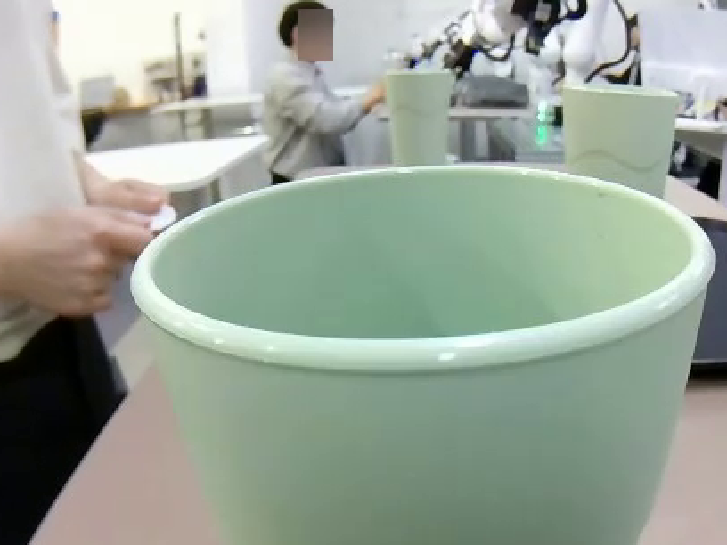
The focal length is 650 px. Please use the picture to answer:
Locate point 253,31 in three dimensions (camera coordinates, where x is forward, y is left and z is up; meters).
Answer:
(4.087, 0.735, 1.610)

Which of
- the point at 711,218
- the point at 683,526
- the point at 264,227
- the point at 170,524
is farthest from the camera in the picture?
the point at 711,218

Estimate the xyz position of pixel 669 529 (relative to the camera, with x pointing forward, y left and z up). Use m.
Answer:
(0.240, -0.130, -0.108)

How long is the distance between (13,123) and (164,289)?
515 millimetres

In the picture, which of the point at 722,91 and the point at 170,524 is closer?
the point at 170,524

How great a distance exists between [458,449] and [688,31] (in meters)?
2.544

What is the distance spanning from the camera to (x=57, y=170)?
0.549 m

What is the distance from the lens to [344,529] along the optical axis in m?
0.066

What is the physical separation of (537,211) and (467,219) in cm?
1.4

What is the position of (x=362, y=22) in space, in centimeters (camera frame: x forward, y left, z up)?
(502.9, 2.6, 204.1)

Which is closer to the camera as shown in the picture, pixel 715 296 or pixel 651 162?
pixel 651 162

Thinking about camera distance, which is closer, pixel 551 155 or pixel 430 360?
pixel 430 360

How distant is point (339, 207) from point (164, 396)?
295 millimetres

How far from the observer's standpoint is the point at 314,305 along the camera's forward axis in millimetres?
121

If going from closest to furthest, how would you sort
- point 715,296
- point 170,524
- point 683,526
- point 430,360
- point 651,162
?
point 430,360
point 683,526
point 170,524
point 651,162
point 715,296

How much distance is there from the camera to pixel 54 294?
0.442 metres

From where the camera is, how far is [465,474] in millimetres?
61

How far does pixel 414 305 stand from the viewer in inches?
5.04

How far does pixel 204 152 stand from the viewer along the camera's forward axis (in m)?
1.437

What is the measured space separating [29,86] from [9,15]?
70 mm

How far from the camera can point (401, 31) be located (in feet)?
16.504

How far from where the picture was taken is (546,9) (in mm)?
985
